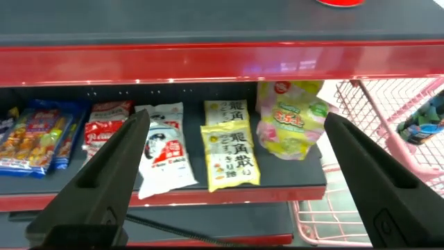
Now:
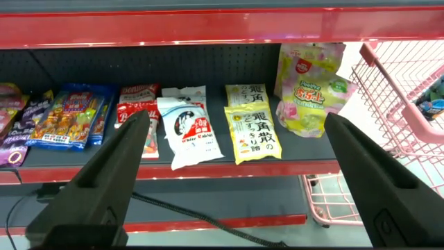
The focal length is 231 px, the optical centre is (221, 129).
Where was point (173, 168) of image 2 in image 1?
[140, 196]
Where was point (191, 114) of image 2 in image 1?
[162, 137]
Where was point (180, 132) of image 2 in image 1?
[150, 156]
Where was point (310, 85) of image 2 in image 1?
[289, 108]
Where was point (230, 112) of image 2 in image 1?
[207, 132]
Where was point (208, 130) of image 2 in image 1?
[180, 154]
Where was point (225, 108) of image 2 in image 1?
[202, 128]
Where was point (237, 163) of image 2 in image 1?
[211, 191]
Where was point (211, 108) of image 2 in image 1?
[188, 127]
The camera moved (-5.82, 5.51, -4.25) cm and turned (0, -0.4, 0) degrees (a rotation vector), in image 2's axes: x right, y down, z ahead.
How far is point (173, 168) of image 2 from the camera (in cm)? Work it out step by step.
In image 1: (140, 196)
Lens distortion: small
Without the rotation = (140, 196) rotated by (0, 0.4, 0) degrees = (142, 196)
Disparity in x = 142 - 173 = -31 px
Pixels from centre = 142 - 221 = -79 px
Depth = (focal length * move right - pixels from centre * move ahead) / disparity = (231 * (-5.82) - (-79) * (-4.25)) / (-31) = (-1344.42 - 335.75) / (-31) = -1680.17 / (-31) = 54.2 cm
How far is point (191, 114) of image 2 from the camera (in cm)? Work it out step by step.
In image 1: (162, 137)
Lens distortion: small
Without the rotation = (162, 137) rotated by (0, 0.4, 0) degrees = (164, 137)
Disparity in x = 164 - 191 = -27 px
Pixels from centre = 164 - 221 = -57 px
Depth = (focal length * move right - pixels from centre * move ahead) / disparity = (231 * (-5.82) - (-57) * (-4.25)) / (-27) = (-1344.42 - 242.25) / (-27) = -1586.67 / (-27) = 58.8 cm
